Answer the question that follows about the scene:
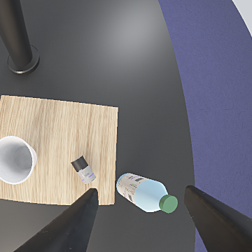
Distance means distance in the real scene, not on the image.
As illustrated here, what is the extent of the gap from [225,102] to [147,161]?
2.051 metres

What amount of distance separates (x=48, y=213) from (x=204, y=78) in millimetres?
2083

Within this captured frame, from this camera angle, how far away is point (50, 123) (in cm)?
36.8

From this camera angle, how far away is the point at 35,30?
37.9 centimetres

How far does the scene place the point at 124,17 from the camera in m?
0.497

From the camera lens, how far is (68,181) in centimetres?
36.4

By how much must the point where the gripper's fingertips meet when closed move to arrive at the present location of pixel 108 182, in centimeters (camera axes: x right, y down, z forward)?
(-5.8, 8.7, 27.9)

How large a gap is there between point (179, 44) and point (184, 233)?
1.964 m

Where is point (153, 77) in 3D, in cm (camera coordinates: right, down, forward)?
(8.5, -15.3, 49.7)

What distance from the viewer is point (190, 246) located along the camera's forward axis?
46.4 cm

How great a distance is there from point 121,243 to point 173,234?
0.180 m

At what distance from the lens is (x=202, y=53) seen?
1945 millimetres

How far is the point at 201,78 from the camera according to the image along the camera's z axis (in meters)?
1.829

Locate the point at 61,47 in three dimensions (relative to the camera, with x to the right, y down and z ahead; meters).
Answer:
(-0.181, -0.220, 0.403)

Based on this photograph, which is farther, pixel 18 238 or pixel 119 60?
pixel 119 60

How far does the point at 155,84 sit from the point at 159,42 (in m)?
0.181

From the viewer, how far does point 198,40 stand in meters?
1.965

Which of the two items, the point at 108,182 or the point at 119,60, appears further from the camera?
the point at 119,60

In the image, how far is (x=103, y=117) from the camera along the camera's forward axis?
16.51 inches

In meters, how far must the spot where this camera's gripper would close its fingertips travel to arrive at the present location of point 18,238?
0.408

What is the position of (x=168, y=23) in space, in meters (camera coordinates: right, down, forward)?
(0.549, -1.317, 1.793)

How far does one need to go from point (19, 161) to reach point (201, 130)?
69.36 inches

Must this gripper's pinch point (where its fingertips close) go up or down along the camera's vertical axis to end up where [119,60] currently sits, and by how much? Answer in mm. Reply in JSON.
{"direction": "up", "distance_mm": 251}
